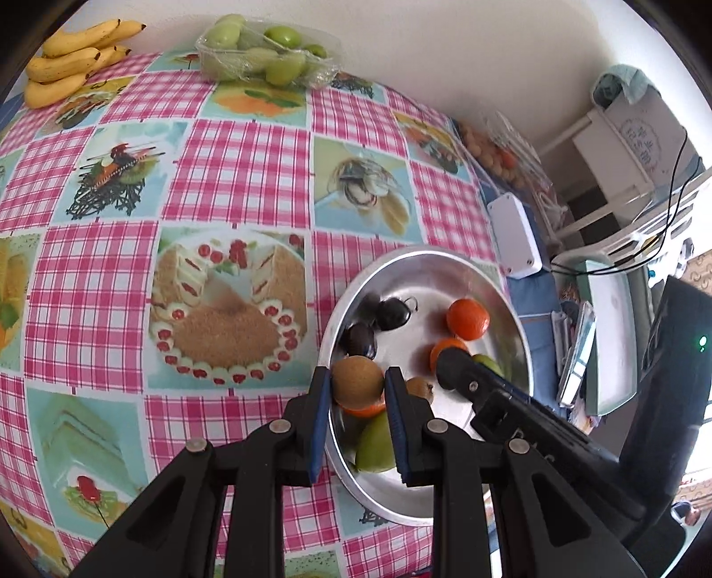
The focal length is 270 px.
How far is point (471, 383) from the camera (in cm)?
13.4
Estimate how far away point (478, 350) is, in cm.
26.1
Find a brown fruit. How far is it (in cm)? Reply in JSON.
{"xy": [357, 378], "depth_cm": 11.7}
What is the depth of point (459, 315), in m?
0.229
